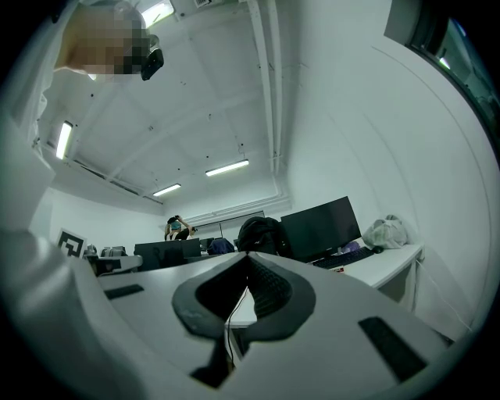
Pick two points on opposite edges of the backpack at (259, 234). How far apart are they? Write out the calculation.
True span ≈ 29.4 cm
Edges: (239, 232), (286, 238)
Apparent span = sqrt((286 - 239)^2 + (238 - 232)^2) = 47 px
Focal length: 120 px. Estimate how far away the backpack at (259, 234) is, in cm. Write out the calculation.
Depth = focal length * true span / apparent span = 120 * 29.4 / 47 = 75.1 cm
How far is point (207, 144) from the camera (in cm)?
256.4
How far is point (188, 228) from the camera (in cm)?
200.9
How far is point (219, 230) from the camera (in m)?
4.253
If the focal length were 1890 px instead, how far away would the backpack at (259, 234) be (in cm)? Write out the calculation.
Depth = focal length * true span / apparent span = 1890 * 29.4 / 47 = 1182.3 cm
